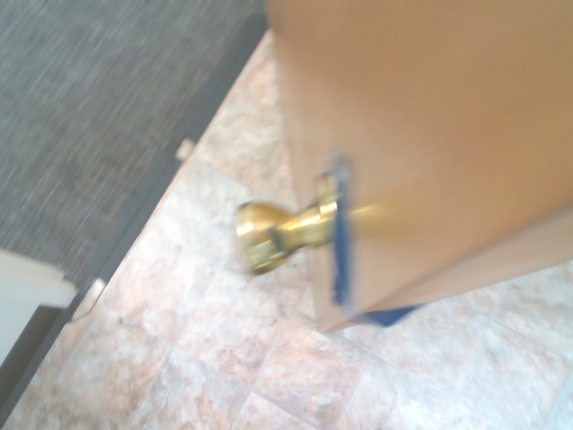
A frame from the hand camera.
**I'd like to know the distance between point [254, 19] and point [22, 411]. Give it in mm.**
1083 mm

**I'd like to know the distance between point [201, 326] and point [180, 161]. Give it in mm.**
404 mm

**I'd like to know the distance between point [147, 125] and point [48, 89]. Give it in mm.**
281 mm

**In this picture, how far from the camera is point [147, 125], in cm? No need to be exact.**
136 cm

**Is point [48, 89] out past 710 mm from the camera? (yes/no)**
Yes

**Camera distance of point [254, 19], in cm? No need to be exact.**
143 cm

